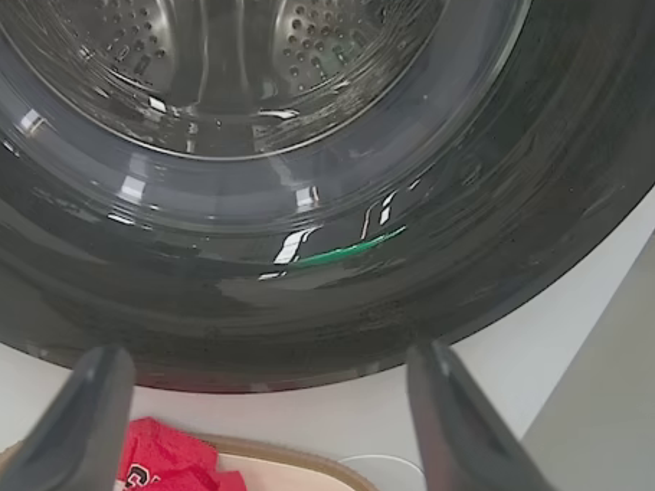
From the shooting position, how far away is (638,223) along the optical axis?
1.557 feet

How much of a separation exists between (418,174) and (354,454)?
0.26 meters

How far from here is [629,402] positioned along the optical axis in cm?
98.5

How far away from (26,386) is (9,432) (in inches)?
2.15

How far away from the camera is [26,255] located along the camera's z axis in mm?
387

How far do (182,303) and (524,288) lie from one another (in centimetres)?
20.4

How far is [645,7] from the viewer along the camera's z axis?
35.5 centimetres

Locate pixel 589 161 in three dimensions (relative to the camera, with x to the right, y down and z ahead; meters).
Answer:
(0.141, -0.044, 0.392)

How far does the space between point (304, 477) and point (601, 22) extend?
0.37 meters

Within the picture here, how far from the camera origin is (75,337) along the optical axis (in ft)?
1.35

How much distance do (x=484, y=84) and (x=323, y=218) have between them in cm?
11.9

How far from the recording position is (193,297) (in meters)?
0.41

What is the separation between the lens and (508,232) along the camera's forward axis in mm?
409

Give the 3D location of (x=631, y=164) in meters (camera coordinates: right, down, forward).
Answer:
(0.163, -0.042, 0.392)

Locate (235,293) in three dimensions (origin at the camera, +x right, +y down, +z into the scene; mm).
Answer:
(-54, 29, 417)

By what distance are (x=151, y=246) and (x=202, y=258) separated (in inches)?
1.20

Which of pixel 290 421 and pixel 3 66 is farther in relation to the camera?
pixel 290 421

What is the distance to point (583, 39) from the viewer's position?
365 millimetres

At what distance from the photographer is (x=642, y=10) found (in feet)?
1.17
